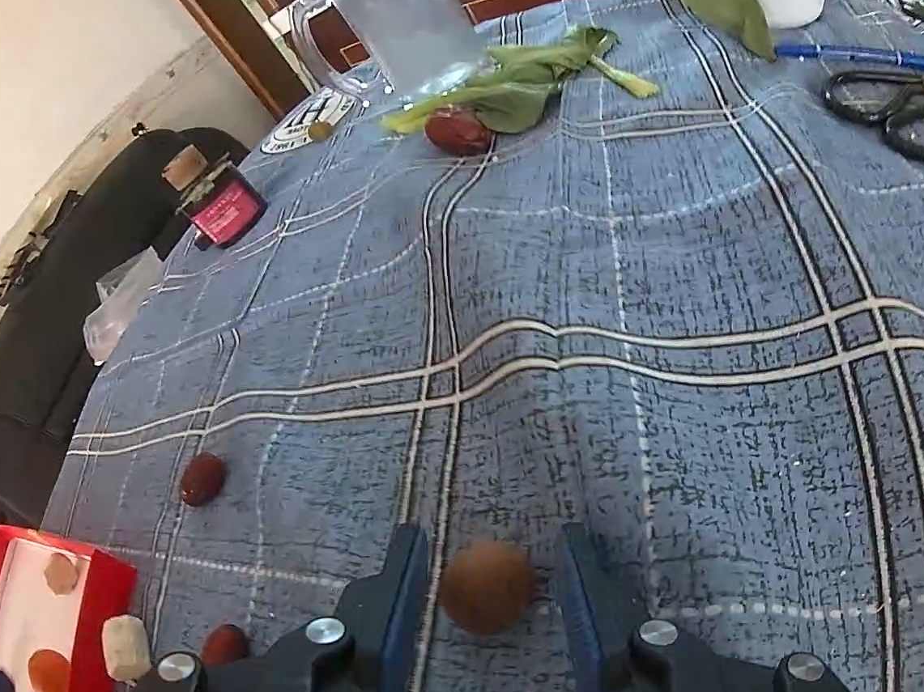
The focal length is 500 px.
distance the brown ball near [486, 583] and the brown round fruit near [225, 643]
Measure in cm. Answer: 10.9 centimeters
Distance of the brown ball near [486, 583] from the lens? Measure in cm. Answer: 12.3 centimeters
Need depth of the brown round fruit near [225, 643] from the camera. Measure in cm. Answer: 15.2 centimeters
Measure the width of the brown ball near [486, 583] from the image. Measure in cm. Answer: 2.3 centimeters
